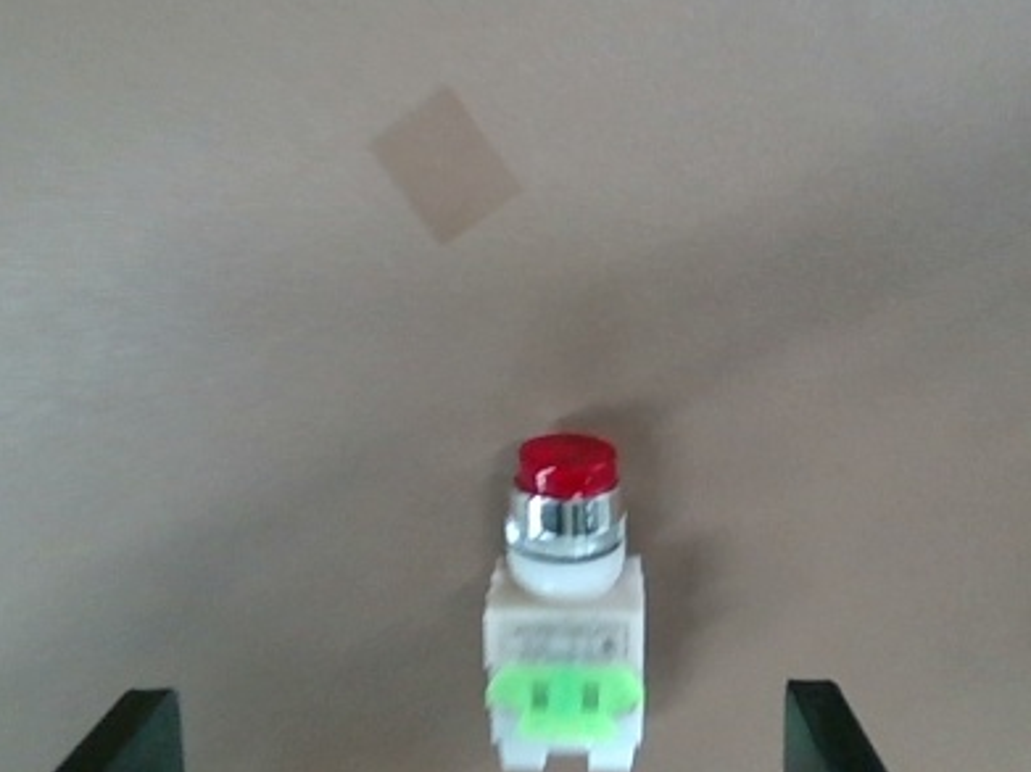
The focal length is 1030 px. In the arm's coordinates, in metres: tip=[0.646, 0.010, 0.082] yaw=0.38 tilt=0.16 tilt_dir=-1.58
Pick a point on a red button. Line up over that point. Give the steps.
Red button: at (565, 607)
Going straight down, the gripper lands at: (528, 520)
Error right in the picture ≈ 0.009 m
Error up in the picture ≈ -0.022 m
Picture right, in the arm's axes = (cos(yaw), sin(yaw)) = (cos(0.38), sin(0.38)) = (0.929, 0.371)
Picture up, in the arm's axes = (-sin(yaw), cos(yaw)) = (-0.371, 0.929)
Move = error right * picture right + error up * picture up = 0.009 * (0.929, 0.371) + (-0.022) * (-0.371, 0.929) = (0.017, -0.017) m
Goal = tip + move = (0.646, 0.010) + (0.017, -0.017) = (0.663, -0.007) m
Distance to move = sqrt(0.017^2 + (-0.017)^2) = 0.024 m
Already lined up (within 0.02 m)? 0.024 >= 0.02, so no
